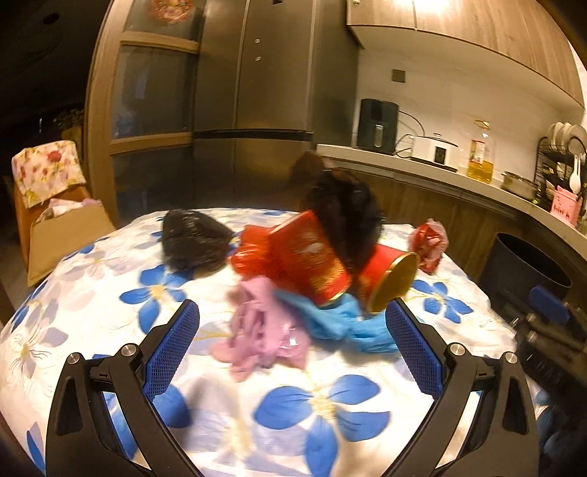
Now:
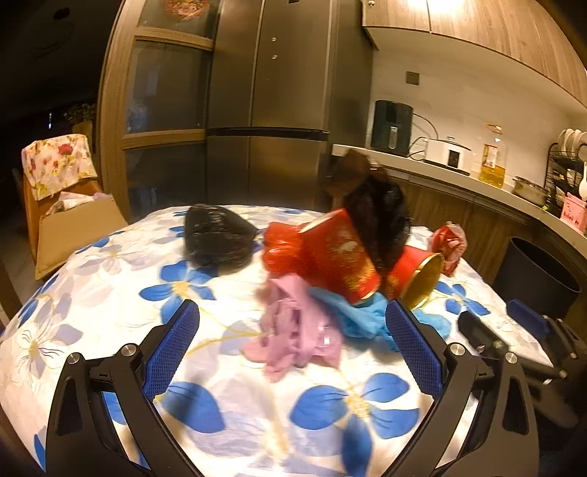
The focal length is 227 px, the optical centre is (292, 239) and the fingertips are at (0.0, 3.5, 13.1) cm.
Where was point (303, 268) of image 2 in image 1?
[272, 270]
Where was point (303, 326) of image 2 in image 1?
[267, 328]
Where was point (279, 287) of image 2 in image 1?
[246, 289]
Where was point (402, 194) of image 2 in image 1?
[371, 193]
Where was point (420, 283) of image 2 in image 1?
[393, 282]
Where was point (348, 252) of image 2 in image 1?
[313, 253]
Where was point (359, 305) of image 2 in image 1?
[326, 307]
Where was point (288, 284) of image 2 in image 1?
[255, 286]
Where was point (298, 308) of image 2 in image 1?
[263, 309]
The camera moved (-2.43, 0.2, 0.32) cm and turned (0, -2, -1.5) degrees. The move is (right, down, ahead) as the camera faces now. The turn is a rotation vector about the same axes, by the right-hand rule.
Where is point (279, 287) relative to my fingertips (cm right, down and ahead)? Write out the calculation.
In image 1: (246, 289)
Lens distortion: small
With the camera's turn undone = (246, 289) rotated by (0, 2, 1.5) degrees = (253, 288)
Disparity in x = 253 − 279 = -26 px
Pixels from centre = 253 − 292 = -39 px
Depth = (focal length × move right − pixels from centre × move ahead) ÷ disparity = (227 × (-2.43) − (-39) × 0.32) ÷ (-26) = (-551.61 − (-12.48)) ÷ (-26) = -539.13 ÷ (-26) = 20.7 cm
Right of the camera = (x − centre x) × depth ÷ focal length = (279 − 292) × 20.7 ÷ 227 = -1.2 cm
Down from the camera = (y − centre y) × depth ÷ focal length = (287 − 239) × 20.7 ÷ 227 = 4.4 cm
Offset = (right, down, depth) − fingertips = (-1.2, 4.4, 20.7) − (0.0, 3.5, 13.1) = (-1.2, 0.9, 7.6) cm
Is that point where the fingertips would close? no
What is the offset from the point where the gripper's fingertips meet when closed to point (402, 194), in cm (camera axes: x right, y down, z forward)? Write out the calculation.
In image 1: (371, 193)
Lens distortion: too large to triangulate
Estimated depth ≈ 20.4 cm
Right of the camera ≈ 11.0 cm
Down from the camera ≈ -4.5 cm
Offset = (right, down, depth) − fingertips = (11.0, -4.5, 20.4) − (0.0, 3.5, 13.1) = (11.0, -8.0, 7.3) cm
Is that point where the fingertips would close? no
